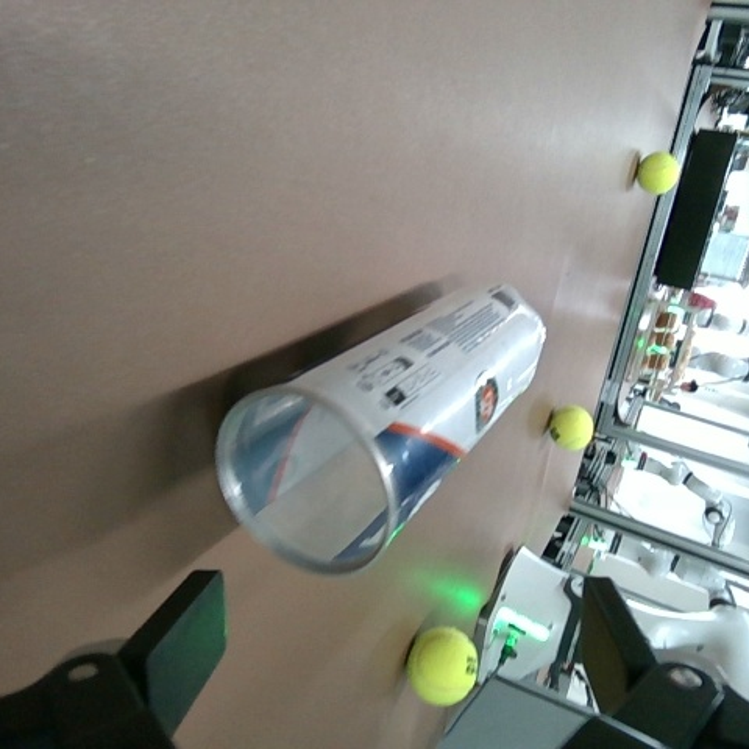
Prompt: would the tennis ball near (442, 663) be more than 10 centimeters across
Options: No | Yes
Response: No

